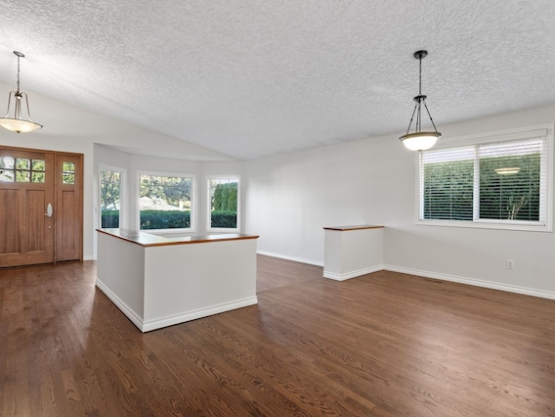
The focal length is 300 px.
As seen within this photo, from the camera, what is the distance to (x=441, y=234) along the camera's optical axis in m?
4.94

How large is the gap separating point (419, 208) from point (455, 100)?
6.03ft

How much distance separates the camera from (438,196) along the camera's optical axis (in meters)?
5.06

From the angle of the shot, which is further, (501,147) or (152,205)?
(152,205)

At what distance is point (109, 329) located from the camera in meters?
2.78

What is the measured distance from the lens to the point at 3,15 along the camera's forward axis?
126 inches

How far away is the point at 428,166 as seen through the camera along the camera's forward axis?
5.16 meters

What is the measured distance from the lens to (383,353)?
2456 mm

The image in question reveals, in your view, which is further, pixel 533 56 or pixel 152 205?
pixel 152 205

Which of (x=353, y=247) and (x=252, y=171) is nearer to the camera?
(x=353, y=247)

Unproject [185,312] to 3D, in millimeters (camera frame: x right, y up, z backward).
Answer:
(-961, -1078, -3029)

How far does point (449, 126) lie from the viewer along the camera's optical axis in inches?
191

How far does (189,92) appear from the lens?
4603mm

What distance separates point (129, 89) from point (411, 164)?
4901 mm

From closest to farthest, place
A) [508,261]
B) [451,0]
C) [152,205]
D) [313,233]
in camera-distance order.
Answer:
1. [451,0]
2. [508,261]
3. [313,233]
4. [152,205]

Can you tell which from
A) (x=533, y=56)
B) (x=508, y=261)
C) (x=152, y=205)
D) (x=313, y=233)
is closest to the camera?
(x=533, y=56)

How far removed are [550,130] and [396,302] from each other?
3022 mm

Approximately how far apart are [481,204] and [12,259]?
806 centimetres

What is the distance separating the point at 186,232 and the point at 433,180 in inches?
242

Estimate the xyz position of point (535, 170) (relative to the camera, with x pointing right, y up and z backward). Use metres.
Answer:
(3.50, 0.51, -4.17)

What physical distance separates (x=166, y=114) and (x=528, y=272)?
6.31m

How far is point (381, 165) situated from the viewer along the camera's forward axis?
558 centimetres

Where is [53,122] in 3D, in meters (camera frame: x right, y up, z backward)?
(-4.31, 1.64, -5.51)
